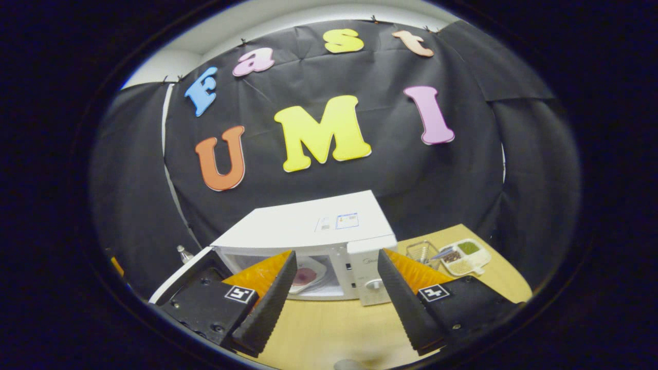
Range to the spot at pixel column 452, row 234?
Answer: approximately 49.7 centimetres
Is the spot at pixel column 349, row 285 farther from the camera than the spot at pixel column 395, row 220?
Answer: no
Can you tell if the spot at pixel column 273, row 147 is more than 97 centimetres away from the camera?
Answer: no
